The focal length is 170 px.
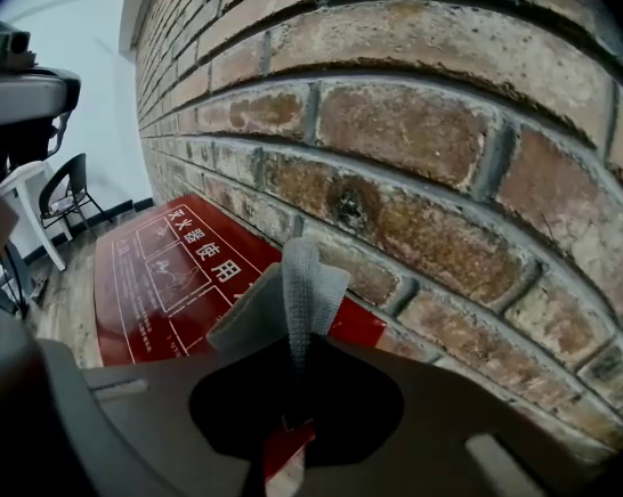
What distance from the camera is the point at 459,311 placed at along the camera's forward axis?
4.00 inches

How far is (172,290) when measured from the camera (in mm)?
123

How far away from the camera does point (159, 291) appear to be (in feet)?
0.391

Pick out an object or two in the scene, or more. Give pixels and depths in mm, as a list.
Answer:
- cloth [294,291]: 98 mm
- box lid [155,274]: 132 mm

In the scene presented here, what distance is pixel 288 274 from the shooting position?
0.341 feet

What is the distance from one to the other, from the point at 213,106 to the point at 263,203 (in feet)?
0.528

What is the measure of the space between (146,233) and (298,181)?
21.6 centimetres

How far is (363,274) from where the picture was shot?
146 millimetres

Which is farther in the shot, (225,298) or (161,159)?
(161,159)

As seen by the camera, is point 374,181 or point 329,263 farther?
point 329,263

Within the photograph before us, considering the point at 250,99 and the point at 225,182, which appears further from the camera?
the point at 225,182

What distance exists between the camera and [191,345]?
0.093 meters

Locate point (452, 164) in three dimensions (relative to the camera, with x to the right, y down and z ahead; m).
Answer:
(0.077, -0.046, 0.075)

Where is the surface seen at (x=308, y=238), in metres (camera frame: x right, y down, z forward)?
(-0.003, -0.010, 0.171)

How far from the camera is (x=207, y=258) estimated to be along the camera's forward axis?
6.11 inches

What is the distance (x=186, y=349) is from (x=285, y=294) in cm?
8.2

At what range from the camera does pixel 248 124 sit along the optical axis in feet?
0.505

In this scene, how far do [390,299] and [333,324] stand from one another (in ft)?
0.182
